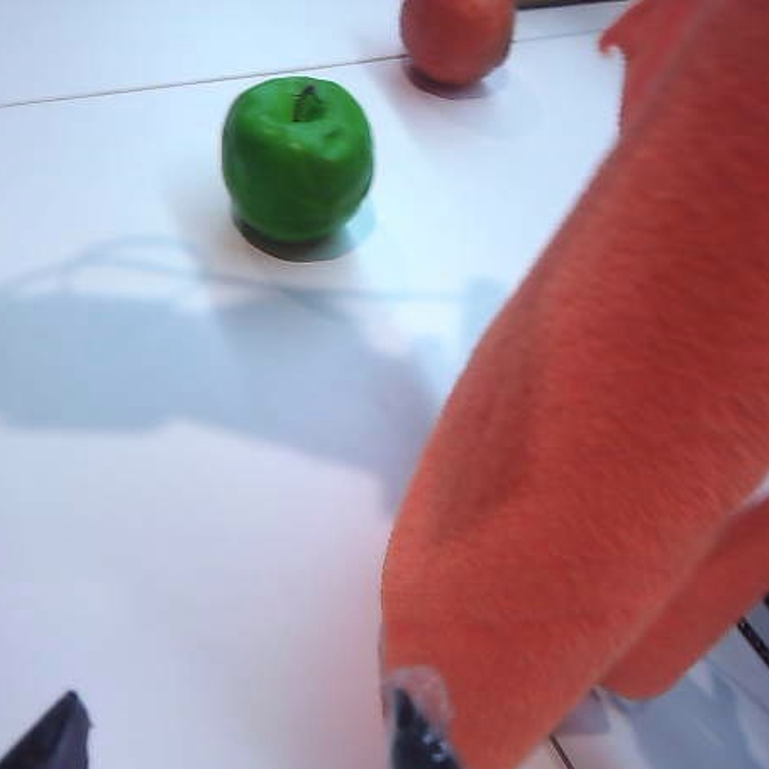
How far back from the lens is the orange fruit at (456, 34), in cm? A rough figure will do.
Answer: Approximately 48 centimetres.
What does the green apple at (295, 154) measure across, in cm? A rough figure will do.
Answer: Approximately 8 centimetres.
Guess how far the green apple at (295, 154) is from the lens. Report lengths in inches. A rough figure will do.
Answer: Approximately 15 inches.
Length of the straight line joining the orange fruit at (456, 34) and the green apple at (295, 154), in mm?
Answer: Approximately 180 millimetres.
